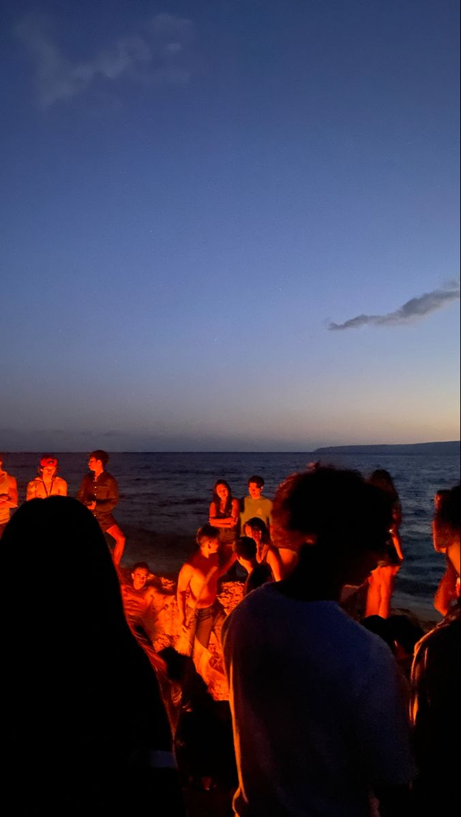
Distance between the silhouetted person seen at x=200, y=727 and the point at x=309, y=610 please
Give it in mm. Approx. 2214 mm
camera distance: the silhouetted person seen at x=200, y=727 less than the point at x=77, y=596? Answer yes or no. No
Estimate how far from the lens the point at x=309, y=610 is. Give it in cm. Approx. 309.1 cm
